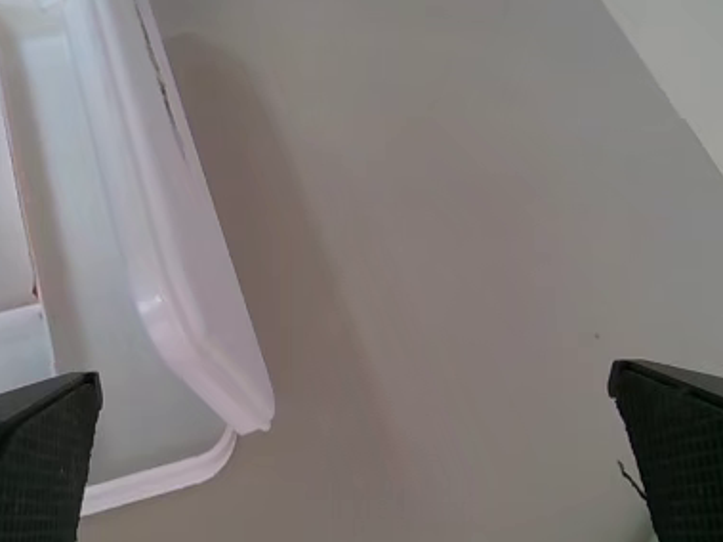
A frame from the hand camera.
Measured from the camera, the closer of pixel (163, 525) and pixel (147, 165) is pixel (147, 165).
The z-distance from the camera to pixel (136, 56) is 16 centimetres.
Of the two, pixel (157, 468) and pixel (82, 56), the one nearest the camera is pixel (82, 56).
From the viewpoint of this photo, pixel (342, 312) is 24 centimetres away.
